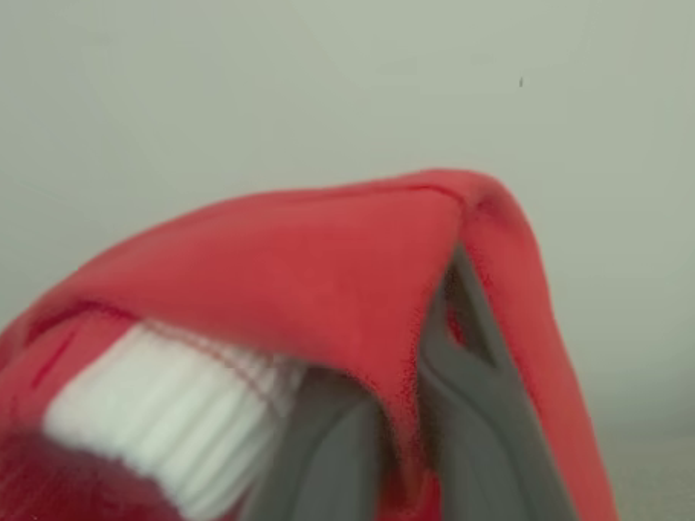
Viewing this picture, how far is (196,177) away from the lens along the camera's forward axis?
65.7 cm

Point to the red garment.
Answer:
(251, 294)

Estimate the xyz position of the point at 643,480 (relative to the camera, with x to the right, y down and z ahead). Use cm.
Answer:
(24.3, 18.0, 60.5)

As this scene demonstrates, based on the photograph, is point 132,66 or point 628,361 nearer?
point 132,66

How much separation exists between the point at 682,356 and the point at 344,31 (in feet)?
1.760

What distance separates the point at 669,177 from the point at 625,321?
16.4 cm

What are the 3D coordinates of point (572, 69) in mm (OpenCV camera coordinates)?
(200, -170, 675)

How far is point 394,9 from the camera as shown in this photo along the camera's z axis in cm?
62.3

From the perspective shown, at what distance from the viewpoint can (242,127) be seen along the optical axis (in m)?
0.645

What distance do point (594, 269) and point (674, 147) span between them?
14.2 cm

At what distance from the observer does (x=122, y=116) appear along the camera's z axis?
62.3cm

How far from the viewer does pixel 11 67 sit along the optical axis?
1.937 ft

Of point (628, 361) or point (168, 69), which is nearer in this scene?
point (168, 69)

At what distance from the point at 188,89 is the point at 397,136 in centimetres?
18.2

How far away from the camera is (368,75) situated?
64.5cm

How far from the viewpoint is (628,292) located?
0.797 metres

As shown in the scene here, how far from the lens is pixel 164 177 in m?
0.652
